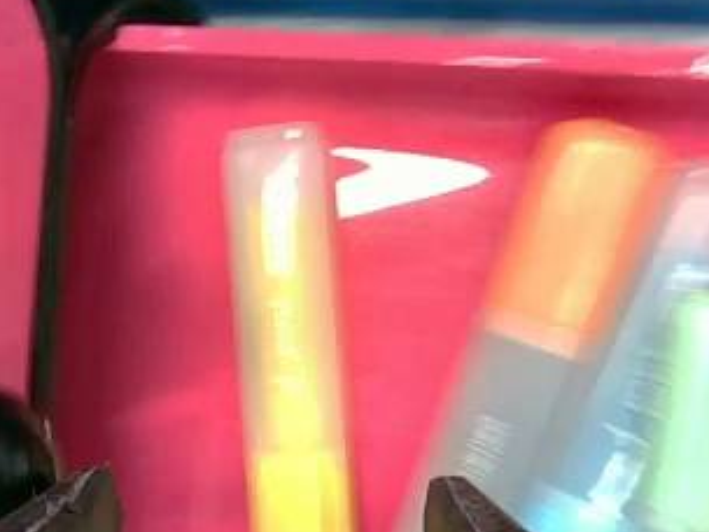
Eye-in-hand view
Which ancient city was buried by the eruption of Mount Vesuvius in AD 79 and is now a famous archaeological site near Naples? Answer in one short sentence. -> The city was Pompeii.
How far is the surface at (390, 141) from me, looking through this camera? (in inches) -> 8.0
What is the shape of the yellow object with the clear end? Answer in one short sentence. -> It is long and narrow, like a stick or tube.
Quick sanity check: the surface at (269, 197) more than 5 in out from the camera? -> yes
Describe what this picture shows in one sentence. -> A blurry close-up looks into a bright pinkish-red tray or drawer holding several marker-like sticks, including a yellow one and one with an orange end, with gripper tips at the bottom edge.
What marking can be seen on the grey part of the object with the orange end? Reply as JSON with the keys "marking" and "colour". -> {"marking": "small printed lettering, too blurry to read", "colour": "white"}
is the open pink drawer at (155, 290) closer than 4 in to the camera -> no
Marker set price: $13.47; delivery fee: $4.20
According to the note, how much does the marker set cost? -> $13.47
